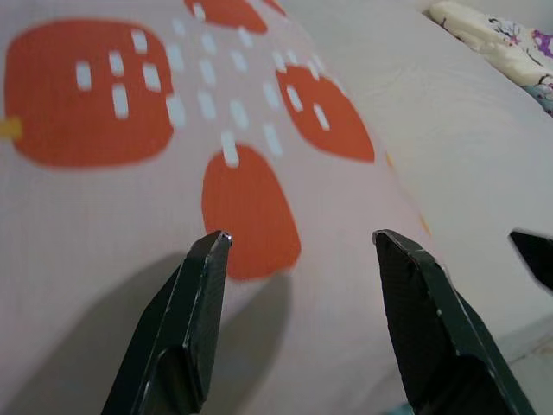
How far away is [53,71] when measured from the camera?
14.3 centimetres

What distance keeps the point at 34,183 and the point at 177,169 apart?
0.159 feet

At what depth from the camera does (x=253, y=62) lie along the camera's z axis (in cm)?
19.7

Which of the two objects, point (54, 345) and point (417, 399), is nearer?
point (417, 399)

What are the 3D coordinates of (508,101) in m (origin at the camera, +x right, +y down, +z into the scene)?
(0.614, -0.279, 0.936)

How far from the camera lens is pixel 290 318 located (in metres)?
0.141

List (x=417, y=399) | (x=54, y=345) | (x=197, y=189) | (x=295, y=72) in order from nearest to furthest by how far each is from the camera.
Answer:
(x=417, y=399), (x=54, y=345), (x=197, y=189), (x=295, y=72)

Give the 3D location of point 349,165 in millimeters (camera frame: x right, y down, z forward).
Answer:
(37, -21, 185)

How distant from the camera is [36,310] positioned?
0.107 metres

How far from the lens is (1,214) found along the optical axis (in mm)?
112

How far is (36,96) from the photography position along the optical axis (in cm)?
13.6

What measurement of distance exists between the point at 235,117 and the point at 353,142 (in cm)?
7.1

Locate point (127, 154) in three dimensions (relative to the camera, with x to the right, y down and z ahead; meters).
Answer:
(-0.059, -0.020, 0.136)

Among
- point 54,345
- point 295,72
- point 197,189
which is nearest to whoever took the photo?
point 54,345

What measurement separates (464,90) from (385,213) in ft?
2.766

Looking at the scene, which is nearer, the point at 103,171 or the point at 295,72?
the point at 103,171

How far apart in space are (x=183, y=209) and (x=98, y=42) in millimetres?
91

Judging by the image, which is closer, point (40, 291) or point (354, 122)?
point (40, 291)

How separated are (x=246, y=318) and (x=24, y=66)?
5.26 inches

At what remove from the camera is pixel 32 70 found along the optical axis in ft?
0.460

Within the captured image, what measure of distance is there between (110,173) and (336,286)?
0.101 m

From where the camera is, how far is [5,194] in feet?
0.377

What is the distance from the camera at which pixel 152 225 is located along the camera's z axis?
5.02 inches
